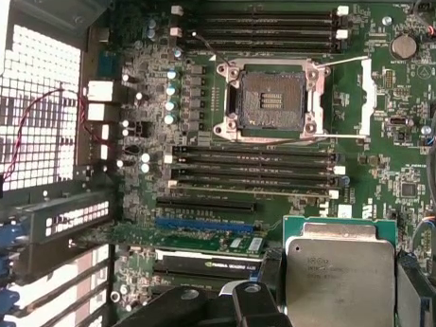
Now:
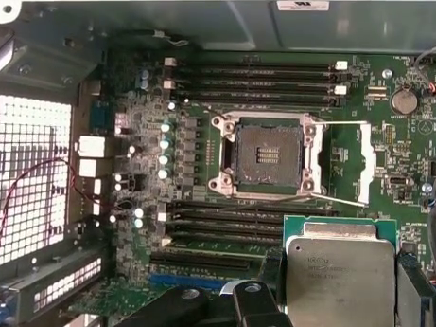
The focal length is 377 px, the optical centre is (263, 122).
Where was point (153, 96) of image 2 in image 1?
[160, 46]
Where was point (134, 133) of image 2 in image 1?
[141, 81]
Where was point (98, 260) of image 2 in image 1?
[106, 203]
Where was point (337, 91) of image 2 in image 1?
[338, 35]
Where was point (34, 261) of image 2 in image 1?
[45, 193]
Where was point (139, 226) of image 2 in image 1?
[145, 171]
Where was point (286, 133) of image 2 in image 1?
[289, 78]
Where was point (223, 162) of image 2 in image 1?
[228, 108]
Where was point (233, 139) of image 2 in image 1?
[237, 85]
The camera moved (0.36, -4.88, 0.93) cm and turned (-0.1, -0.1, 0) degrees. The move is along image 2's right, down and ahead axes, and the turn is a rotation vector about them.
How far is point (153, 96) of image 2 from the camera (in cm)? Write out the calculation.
Match in image 1: (160, 46)
Lens distortion: small
Without the rotation = (160, 46) rotated by (0.1, 0.1, 0) degrees = (161, 45)
Parallax in y = 45 - 96 = -51 px
Pixels from centre = 45 - 122 = -77 px
Depth = (focal length * move down - pixels from centre * move ahead) / parallax = (377 * (-4.88) - (-77) * 0.93) / (-51) = (-1839.76 - (-71.61)) / (-51) = -1768.15 / (-51) = 34.7 cm
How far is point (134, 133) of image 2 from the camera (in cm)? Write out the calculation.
Match in image 1: (141, 81)
Lens distortion: small
Without the rotation = (141, 81) rotated by (0.1, 0.1, 0) degrees = (142, 80)
Parallax in y = 80 - 133 = -53 px
Pixels from centre = 80 - 122 = -42 px
Depth = (focal length * move down - pixels from centre * move ahead) / parallax = (377 * (-4.88) - (-42) * 0.93) / (-53) = (-1839.76 - (-39.06)) / (-53) = -1800.7 / (-53) = 34.0 cm
